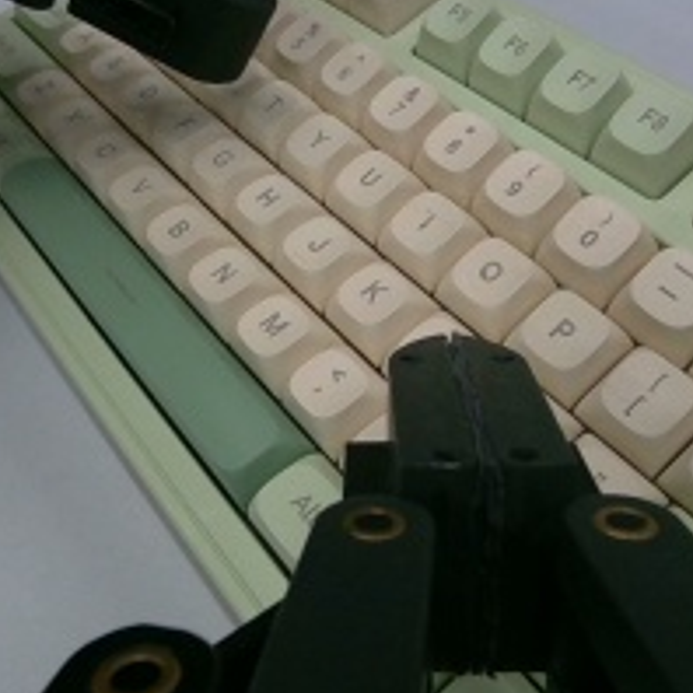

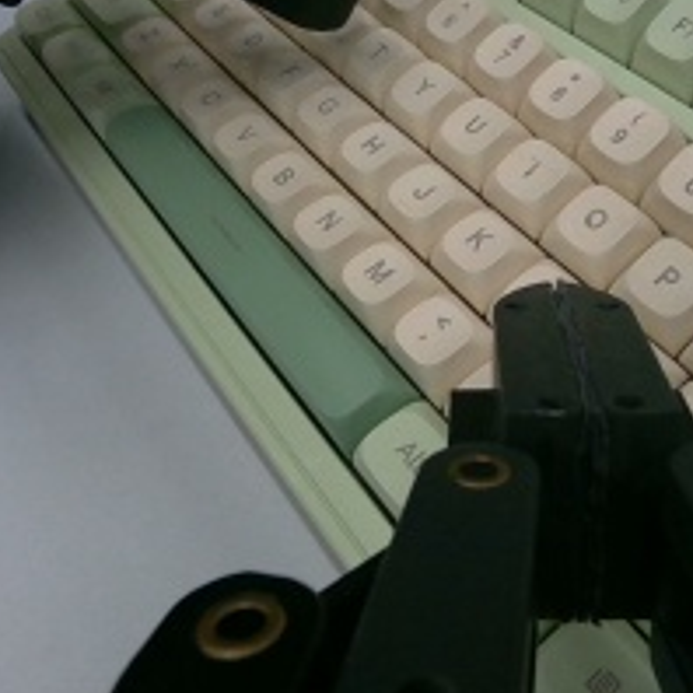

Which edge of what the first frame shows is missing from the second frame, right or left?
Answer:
right
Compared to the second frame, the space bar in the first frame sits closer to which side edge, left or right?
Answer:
left
